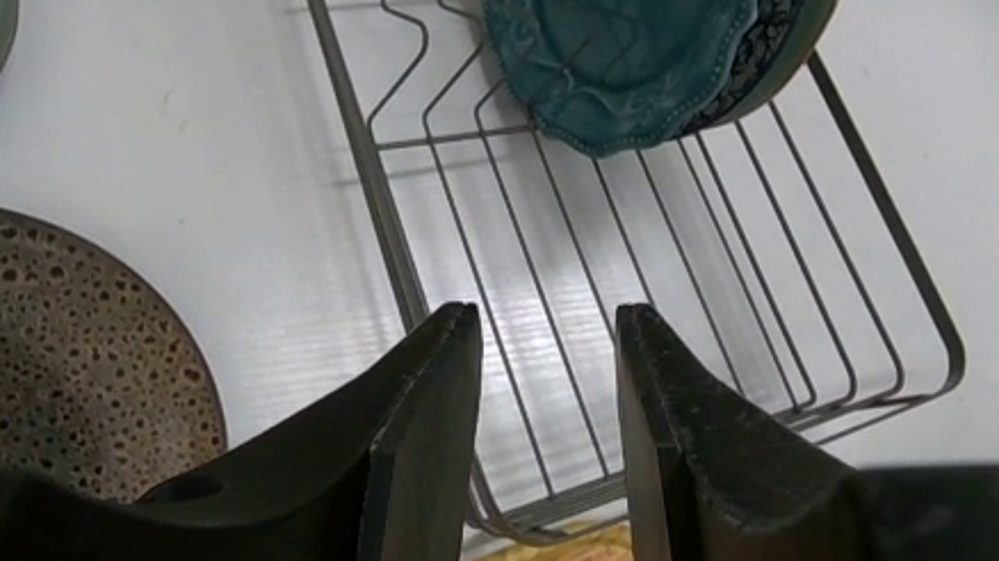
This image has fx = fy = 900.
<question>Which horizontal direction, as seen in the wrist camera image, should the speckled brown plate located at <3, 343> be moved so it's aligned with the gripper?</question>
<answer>right</answer>
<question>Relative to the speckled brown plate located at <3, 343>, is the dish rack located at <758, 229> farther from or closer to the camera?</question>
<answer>farther</answer>
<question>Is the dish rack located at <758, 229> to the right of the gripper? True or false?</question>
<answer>true</answer>
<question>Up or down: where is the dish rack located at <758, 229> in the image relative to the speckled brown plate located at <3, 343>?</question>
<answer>up</answer>
